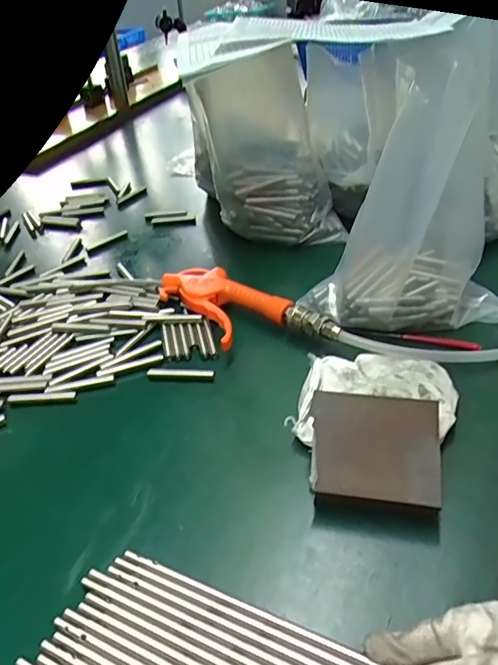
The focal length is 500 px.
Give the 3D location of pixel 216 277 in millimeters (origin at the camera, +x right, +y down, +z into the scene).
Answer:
(-33, -55, 503)

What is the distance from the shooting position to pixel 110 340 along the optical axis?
1.532 feet

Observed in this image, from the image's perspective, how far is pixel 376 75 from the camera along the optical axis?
0.51 metres

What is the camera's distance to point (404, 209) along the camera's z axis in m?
0.42

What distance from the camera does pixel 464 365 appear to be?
396 mm

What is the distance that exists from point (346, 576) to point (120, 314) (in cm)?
31.1

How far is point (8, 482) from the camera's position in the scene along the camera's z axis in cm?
36.1

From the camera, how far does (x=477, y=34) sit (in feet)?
1.46

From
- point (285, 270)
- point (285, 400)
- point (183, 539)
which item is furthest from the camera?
point (285, 270)

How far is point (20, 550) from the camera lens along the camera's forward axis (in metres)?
0.32

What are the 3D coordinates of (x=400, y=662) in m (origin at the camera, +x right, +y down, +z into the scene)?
(0.073, 0.160, 0.241)

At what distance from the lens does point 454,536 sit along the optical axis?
29.7 centimetres

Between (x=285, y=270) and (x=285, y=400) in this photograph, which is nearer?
(x=285, y=400)

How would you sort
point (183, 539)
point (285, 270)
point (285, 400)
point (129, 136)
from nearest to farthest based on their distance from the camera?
1. point (183, 539)
2. point (285, 400)
3. point (285, 270)
4. point (129, 136)

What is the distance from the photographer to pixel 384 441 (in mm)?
312

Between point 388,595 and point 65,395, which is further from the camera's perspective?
point 65,395

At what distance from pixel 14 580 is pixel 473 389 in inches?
13.48

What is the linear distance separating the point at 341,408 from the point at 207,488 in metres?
0.11

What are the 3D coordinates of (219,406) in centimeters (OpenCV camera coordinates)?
(-2.3, 5.8, 39.4)

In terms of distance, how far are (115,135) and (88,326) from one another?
77.5 cm

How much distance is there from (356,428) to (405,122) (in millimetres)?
206

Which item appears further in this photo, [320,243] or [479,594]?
[320,243]

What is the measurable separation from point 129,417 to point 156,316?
0.12 metres
